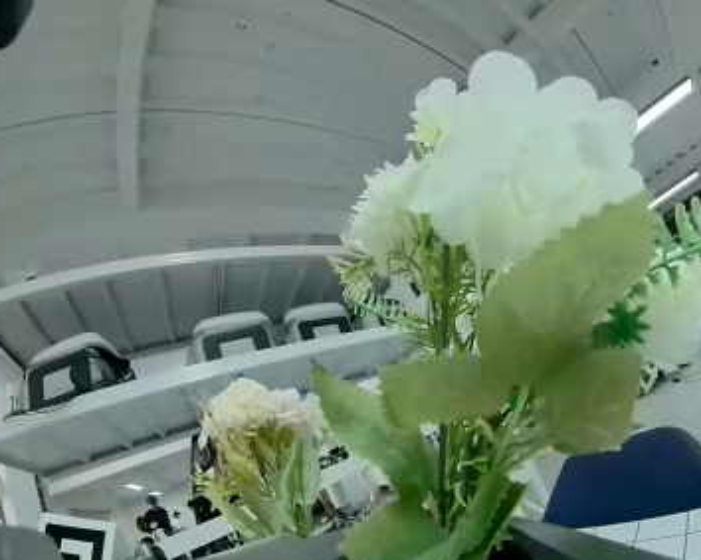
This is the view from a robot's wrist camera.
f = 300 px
The z-distance from the camera to the spot at 369,363 is 5.0 feet.
The distance from the spot at 369,363 to the spot at 339,198 is 5.0 feet.
The spot at 254,254 has a depth from the camera of 4.0 feet.
The camera sees the spot at 339,198 at a depth of 8.4 feet.
The spot at 290,424 sits 0.8 feet from the camera.
